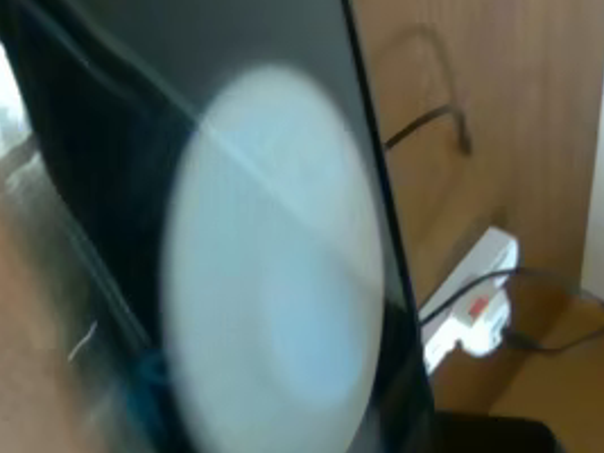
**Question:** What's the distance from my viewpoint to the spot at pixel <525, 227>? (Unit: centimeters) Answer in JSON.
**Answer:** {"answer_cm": 75.3}

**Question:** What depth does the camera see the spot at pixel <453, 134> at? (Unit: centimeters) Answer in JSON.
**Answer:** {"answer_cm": 53.9}

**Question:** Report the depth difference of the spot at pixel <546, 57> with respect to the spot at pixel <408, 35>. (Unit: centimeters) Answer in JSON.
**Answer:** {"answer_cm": 16.3}

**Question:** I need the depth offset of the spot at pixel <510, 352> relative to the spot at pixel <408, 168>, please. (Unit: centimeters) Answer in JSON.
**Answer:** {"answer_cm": 43.6}

